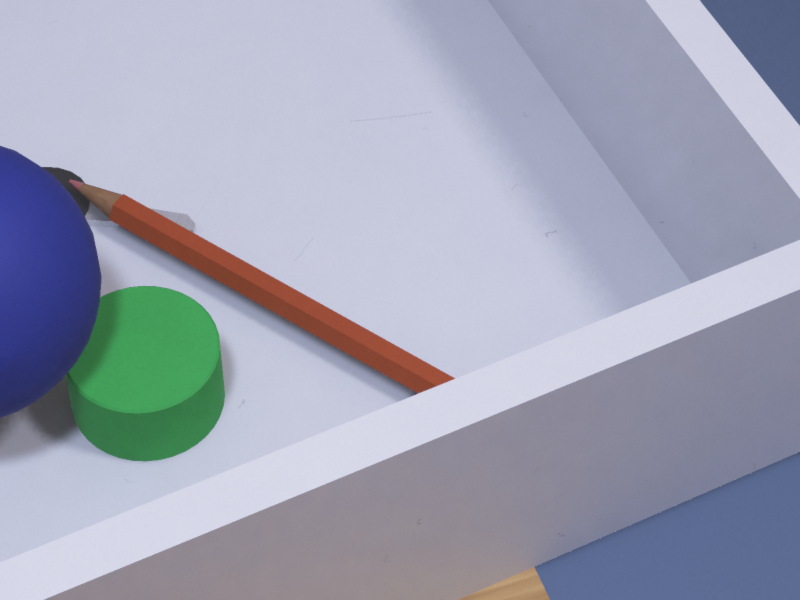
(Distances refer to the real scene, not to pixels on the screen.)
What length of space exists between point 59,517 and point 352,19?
184mm

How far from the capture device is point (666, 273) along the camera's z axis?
0.602m

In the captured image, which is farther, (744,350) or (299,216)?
(299,216)

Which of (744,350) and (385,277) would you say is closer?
(744,350)

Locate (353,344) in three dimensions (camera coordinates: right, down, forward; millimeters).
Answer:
(-12, 11, 575)

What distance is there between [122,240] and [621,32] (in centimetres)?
14.4

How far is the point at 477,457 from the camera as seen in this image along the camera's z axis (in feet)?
1.633

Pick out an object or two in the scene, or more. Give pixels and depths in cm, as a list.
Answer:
- pencil [266,290]: 58.4 cm

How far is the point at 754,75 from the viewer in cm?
54.8

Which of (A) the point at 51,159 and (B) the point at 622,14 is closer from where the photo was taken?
(B) the point at 622,14

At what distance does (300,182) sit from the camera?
0.620m

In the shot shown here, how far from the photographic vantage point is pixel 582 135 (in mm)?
631

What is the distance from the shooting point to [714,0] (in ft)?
2.196

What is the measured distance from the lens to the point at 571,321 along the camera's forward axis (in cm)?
59.2

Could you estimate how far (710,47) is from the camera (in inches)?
21.78

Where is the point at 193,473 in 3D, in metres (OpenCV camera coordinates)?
(-0.051, 0.043, 0.563)

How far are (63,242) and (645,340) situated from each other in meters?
0.136

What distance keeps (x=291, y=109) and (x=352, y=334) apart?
89 millimetres
